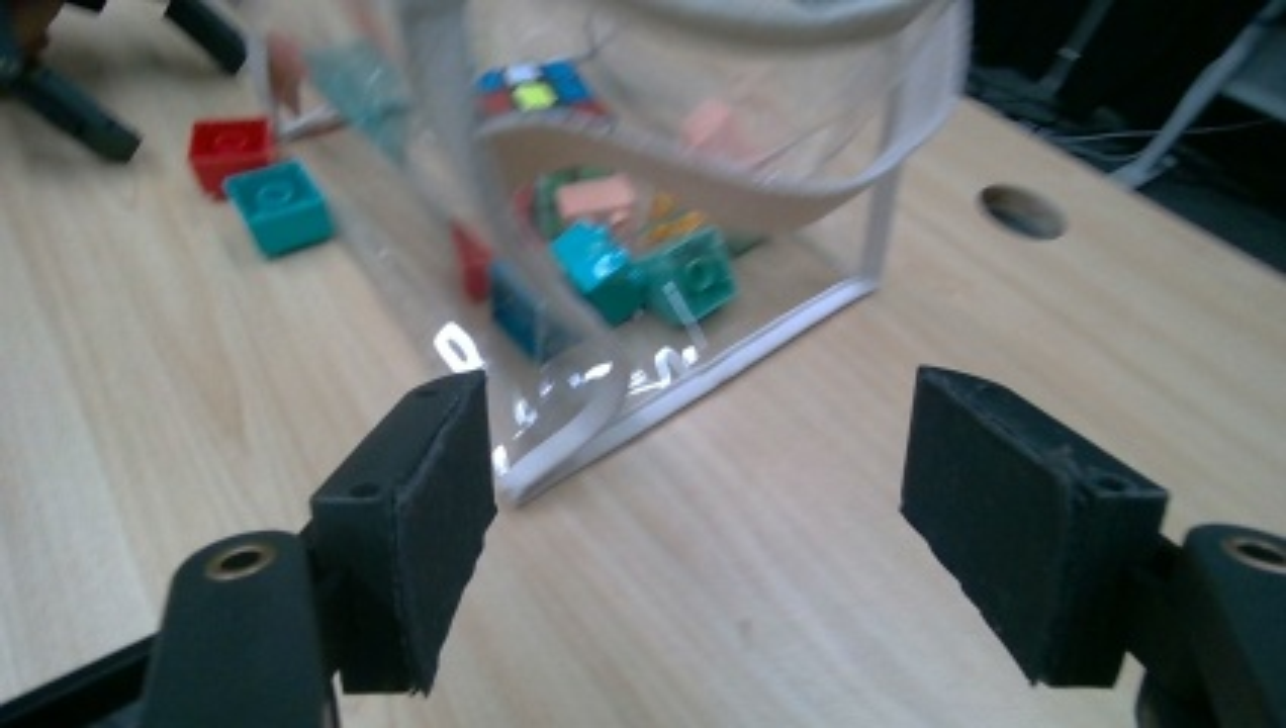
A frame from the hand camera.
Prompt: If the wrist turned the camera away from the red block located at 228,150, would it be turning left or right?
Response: right

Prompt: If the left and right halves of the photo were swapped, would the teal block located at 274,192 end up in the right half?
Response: yes

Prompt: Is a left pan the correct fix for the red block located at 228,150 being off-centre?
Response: yes

